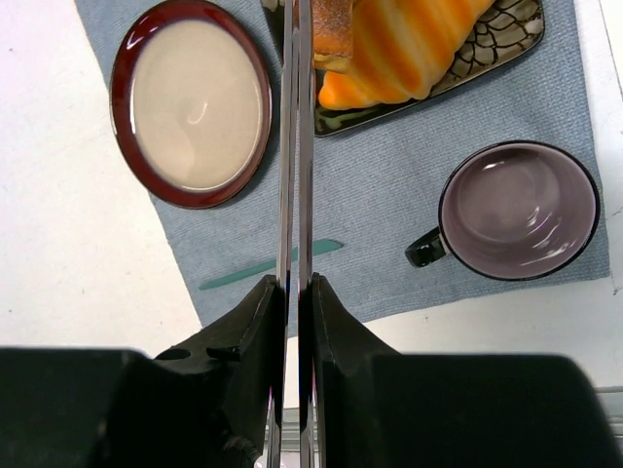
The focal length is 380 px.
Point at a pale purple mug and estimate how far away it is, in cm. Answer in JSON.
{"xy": [520, 205], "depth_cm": 30.3}
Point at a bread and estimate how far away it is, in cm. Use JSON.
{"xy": [407, 41], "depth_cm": 24.9}
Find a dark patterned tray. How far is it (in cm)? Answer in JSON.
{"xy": [511, 26], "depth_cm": 26.7}
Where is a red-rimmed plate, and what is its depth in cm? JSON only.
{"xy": [178, 109], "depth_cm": 40.1}
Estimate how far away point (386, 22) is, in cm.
24.6
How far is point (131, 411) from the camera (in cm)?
3.3
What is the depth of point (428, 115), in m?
0.315
